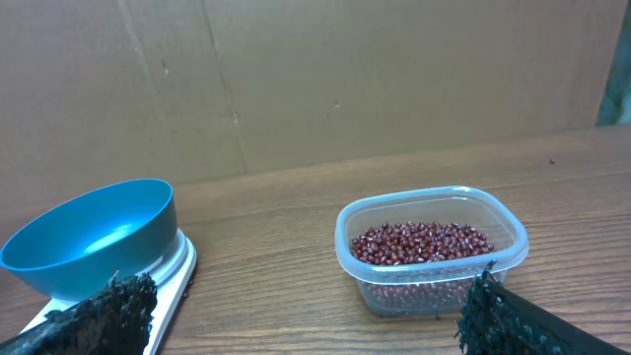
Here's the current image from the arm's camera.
To reach the scale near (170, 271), the hand has to go left.
Projected onto the approach axis, the distance from the fingertips to the scale comes to 203 mm.
